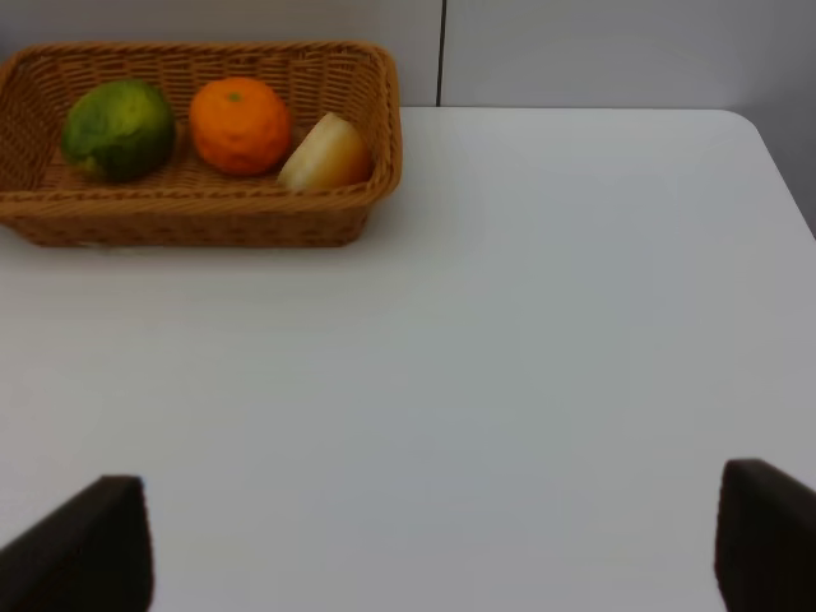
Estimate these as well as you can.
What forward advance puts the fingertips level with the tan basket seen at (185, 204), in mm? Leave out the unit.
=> 365
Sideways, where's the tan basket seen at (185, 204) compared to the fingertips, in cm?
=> 13.9 left
